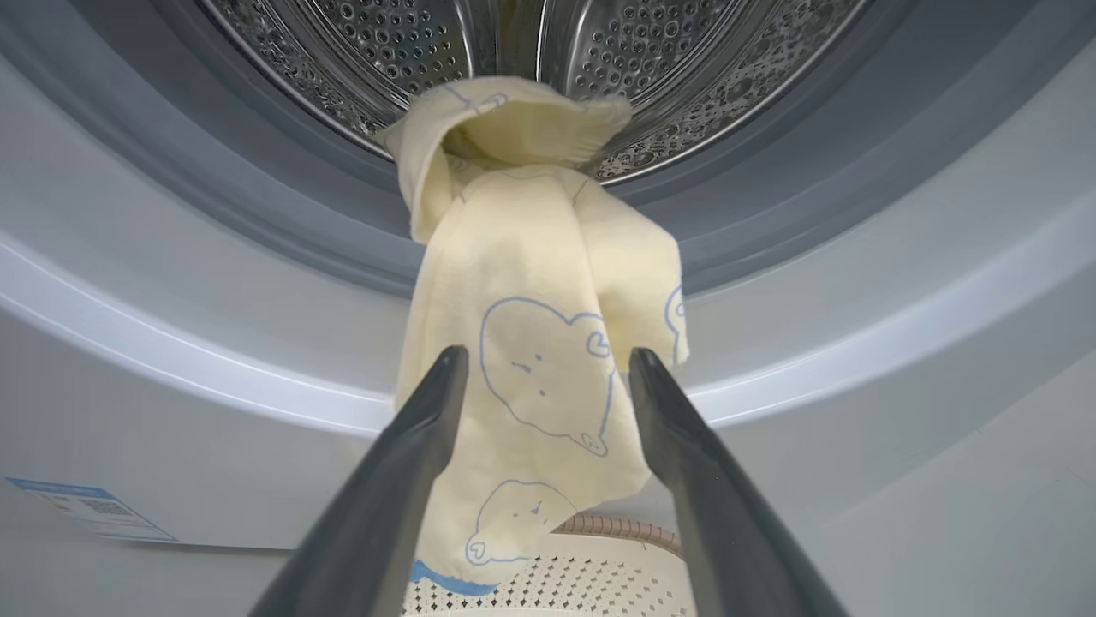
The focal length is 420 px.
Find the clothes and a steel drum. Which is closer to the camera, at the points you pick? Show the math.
Clothes: pixel (531, 343), depth ≈ 16.0 cm
Steel drum: pixel (685, 51), depth ≈ 42.9 cm
Comparison: 16.0 < 42.9
Answer: clothes
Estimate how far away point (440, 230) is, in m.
0.153
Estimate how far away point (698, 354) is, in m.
0.208
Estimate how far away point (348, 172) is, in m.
0.169
